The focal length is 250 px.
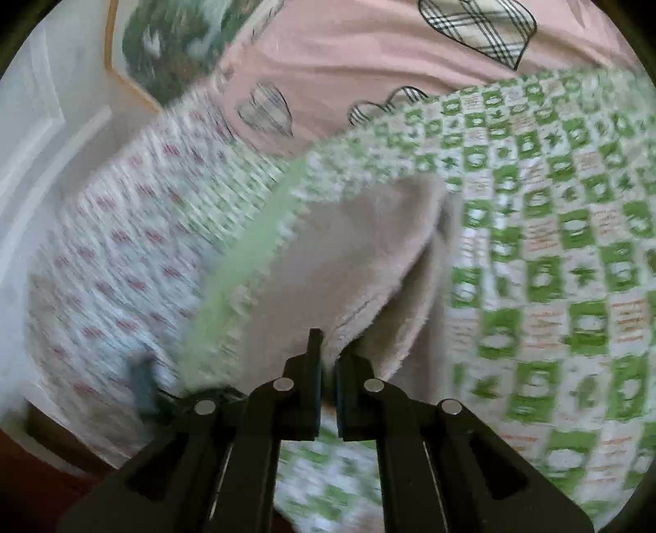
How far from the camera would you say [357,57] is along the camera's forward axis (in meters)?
0.36

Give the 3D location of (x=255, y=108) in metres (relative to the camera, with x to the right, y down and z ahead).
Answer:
(-0.203, -0.468, 0.601)

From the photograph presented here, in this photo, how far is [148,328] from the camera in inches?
19.72

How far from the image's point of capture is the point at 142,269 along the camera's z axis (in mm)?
551

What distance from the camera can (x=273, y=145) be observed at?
0.72 meters

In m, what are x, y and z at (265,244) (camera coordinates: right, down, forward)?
(-0.138, -0.060, 0.561)

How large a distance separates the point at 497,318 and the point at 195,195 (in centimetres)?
79.8

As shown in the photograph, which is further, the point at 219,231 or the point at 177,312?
the point at 219,231

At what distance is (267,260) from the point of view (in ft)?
1.69

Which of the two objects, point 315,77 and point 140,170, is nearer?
point 315,77

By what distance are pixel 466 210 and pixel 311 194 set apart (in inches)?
13.40

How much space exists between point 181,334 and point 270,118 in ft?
2.12

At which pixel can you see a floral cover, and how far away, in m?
(115,263), 0.494 m

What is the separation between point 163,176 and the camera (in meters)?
0.58

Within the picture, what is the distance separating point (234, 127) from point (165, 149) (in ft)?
0.82

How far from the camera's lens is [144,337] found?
1.577 ft

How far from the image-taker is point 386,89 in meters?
0.41

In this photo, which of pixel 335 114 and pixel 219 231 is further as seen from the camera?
pixel 219 231
